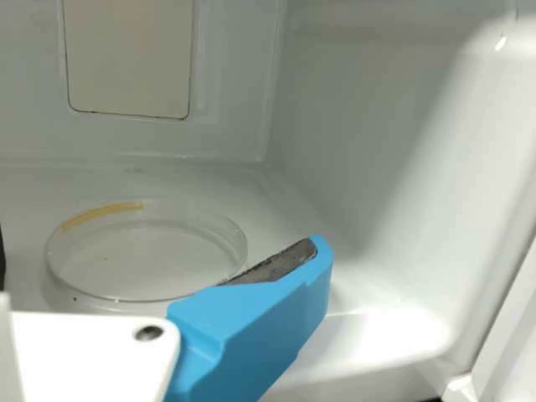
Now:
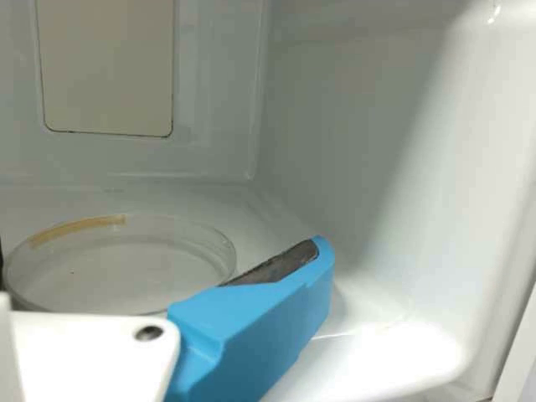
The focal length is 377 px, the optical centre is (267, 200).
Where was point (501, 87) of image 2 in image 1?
[489, 145]
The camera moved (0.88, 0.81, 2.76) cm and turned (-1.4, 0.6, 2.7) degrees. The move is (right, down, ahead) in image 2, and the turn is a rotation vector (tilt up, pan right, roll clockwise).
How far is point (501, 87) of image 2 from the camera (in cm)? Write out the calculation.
Match in image 1: (489, 145)
Lens distortion: small
Without the rotation = (489, 145) rotated by (1.4, -0.6, -2.7) degrees = (482, 126)
Parallax in y = 126 - 87 = 39 px
Pixels from centre = 126 - 200 = -74 px
Depth = (focal length · move down - pixels from centre · move ahead) / parallax = (377 · 0.81 - (-74) · 2.76) / 39 = (305.37 - (-204.24)) / 39 = 509.61 / 39 = 13.1 cm
